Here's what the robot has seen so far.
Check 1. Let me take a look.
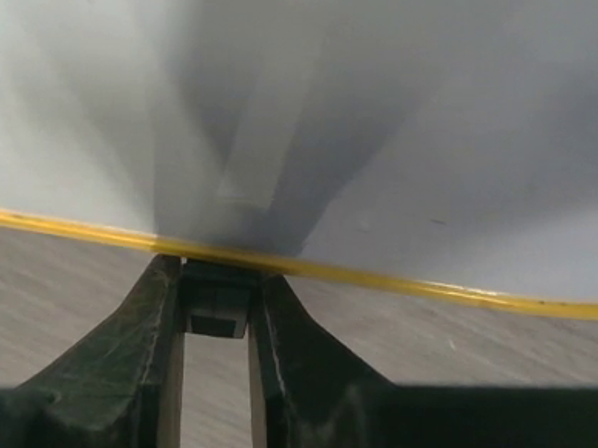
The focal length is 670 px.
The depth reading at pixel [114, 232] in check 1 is 15.0 cm.
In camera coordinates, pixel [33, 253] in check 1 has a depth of 15.9 cm.
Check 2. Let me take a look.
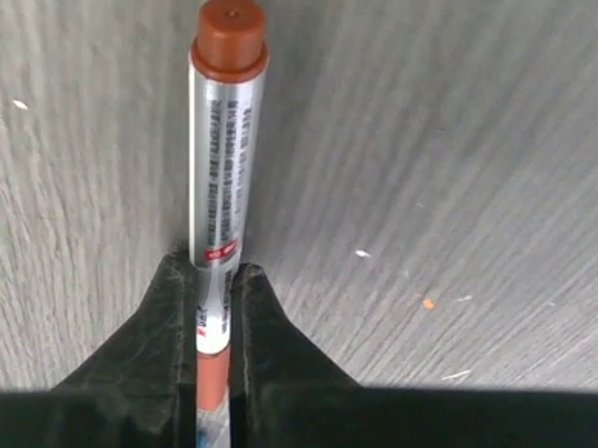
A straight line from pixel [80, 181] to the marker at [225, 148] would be 3.7 cm long.
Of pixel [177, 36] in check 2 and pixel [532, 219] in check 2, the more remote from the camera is pixel [532, 219] in check 2.
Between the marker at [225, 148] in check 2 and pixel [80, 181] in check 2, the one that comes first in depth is the marker at [225, 148] in check 2.
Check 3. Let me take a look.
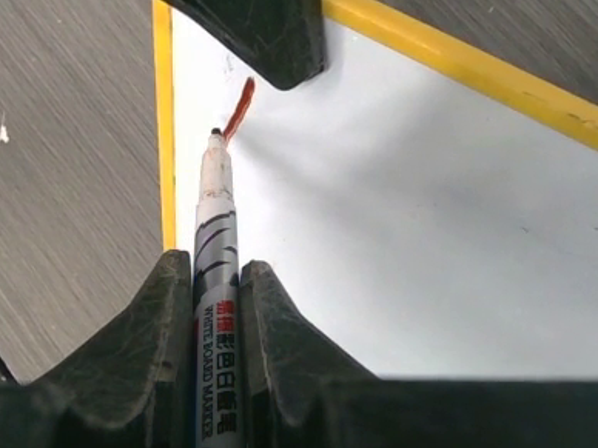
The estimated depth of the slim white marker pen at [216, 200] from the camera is 15.4 cm.
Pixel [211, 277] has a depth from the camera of 13.4 cm.
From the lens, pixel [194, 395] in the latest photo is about 10.9 cm away.
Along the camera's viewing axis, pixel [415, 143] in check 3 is 15.5 cm out.
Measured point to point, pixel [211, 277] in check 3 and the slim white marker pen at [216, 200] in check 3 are 2.6 cm apart.
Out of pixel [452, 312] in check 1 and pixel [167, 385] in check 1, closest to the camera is pixel [167, 385] in check 1.
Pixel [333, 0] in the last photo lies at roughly 14.0 cm from the camera.
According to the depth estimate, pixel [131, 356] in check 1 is 8.8 cm from the camera.
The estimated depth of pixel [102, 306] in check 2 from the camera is 16.8 cm.
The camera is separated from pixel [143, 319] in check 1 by 10.3 cm.
